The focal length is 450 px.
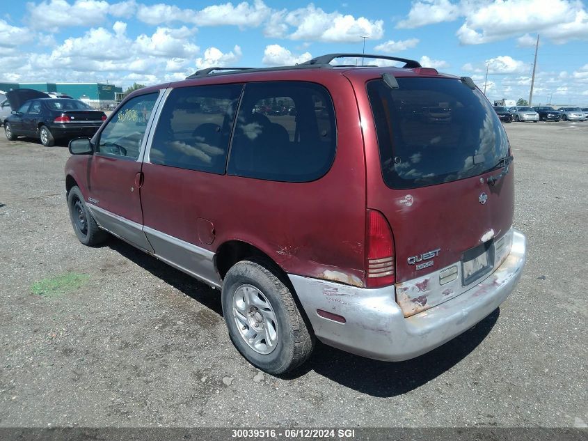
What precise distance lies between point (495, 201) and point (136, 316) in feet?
9.41

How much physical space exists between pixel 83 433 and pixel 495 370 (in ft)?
8.34

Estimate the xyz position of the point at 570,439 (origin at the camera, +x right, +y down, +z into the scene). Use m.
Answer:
(1.46, 1.16, 2.38)

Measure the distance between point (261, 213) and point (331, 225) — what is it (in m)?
0.50

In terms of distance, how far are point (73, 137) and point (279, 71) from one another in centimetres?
1348

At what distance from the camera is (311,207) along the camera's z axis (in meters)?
2.44

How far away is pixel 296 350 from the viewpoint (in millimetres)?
2705

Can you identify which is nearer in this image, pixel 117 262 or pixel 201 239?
pixel 201 239

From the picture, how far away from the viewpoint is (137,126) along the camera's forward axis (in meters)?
3.99

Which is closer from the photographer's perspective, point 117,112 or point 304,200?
point 304,200

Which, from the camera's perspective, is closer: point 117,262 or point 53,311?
point 53,311

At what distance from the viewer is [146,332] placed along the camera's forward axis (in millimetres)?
3457

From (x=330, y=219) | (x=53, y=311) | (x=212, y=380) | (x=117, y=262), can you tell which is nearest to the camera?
(x=330, y=219)

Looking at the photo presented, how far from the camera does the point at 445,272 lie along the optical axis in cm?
258

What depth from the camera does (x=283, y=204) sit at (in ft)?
8.40

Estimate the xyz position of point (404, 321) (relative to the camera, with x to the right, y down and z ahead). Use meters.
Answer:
(0.58, 0.53, 2.35)

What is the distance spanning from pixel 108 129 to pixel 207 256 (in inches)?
82.1

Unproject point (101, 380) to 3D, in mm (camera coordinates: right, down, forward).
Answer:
(-1235, 1025, 2896)

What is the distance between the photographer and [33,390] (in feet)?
9.15

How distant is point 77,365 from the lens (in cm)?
304

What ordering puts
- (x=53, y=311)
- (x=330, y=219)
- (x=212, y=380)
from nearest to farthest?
(x=330, y=219), (x=212, y=380), (x=53, y=311)

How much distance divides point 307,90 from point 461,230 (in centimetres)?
120

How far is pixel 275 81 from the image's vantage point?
280 cm
